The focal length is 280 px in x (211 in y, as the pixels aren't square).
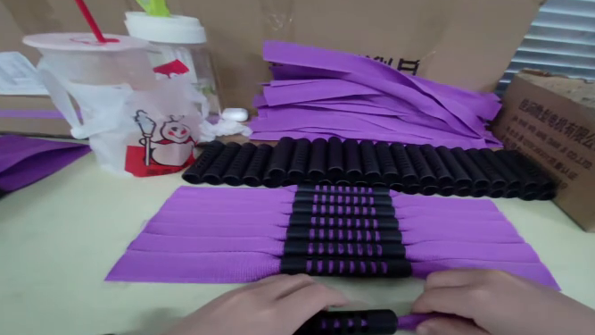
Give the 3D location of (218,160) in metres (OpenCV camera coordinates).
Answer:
(-0.102, -0.009, 0.411)

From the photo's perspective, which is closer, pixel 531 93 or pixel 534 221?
pixel 534 221

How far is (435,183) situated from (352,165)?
0.111 metres

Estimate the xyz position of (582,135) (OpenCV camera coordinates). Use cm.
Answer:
(35.5, -5.8, 31.5)

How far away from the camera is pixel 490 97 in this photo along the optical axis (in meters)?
0.504

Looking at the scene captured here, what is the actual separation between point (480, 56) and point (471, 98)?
8.4 centimetres

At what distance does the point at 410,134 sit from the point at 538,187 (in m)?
0.230

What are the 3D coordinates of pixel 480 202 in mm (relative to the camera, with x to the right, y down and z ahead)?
(238, 57, 329)

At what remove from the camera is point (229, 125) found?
0.487 meters

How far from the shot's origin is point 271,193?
0.335 m

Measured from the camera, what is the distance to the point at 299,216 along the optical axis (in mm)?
292

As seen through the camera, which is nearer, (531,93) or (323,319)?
(323,319)

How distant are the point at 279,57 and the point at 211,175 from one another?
245 mm

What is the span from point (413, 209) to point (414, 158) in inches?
4.76

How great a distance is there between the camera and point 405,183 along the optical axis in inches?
13.57

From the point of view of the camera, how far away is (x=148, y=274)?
0.241 m

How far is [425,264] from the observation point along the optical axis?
0.227 metres

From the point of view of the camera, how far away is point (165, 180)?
38.8 cm

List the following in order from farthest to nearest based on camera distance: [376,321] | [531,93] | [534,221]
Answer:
[531,93] → [534,221] → [376,321]

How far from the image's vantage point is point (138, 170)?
1.272 ft

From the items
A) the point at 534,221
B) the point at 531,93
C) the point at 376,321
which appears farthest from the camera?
the point at 531,93

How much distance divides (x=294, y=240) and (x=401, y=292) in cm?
11.5
